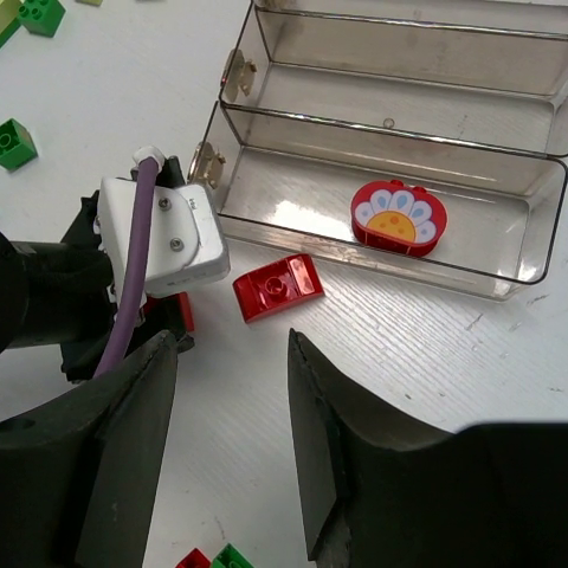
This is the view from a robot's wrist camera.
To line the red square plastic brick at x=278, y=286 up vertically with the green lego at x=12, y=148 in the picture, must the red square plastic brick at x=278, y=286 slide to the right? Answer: No
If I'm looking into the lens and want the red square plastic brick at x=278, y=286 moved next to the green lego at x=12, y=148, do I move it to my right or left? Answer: Right
